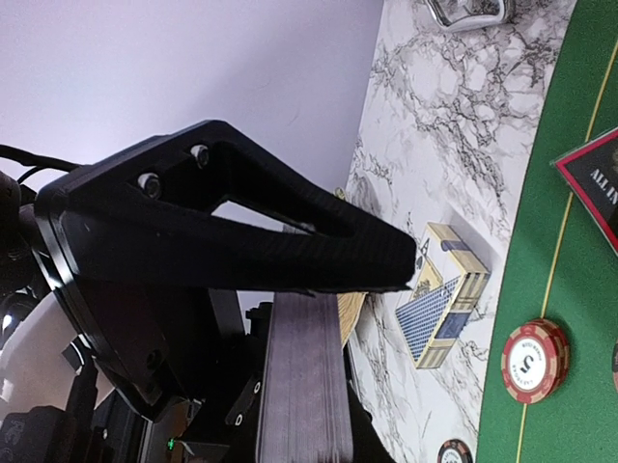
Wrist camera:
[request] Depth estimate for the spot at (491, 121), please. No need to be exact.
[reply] 19 cm
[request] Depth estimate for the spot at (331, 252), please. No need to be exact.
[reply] 7 cm
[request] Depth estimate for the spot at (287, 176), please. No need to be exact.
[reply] 9 cm
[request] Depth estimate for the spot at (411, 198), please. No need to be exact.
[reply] 31 cm
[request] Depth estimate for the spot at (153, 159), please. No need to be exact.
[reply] 8 cm
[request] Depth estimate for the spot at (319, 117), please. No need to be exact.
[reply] 53 cm
